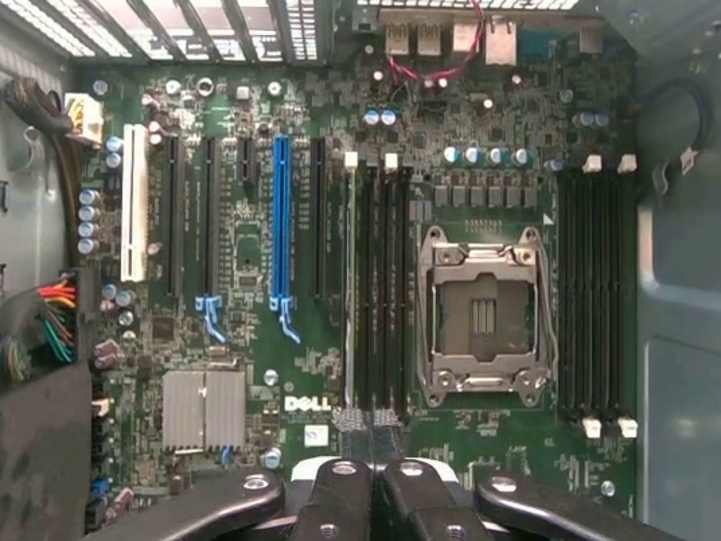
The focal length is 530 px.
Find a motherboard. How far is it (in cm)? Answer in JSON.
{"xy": [334, 249], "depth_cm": 30.3}
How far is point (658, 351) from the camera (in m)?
0.289
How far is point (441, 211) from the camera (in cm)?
30.5
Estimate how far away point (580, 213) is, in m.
0.304
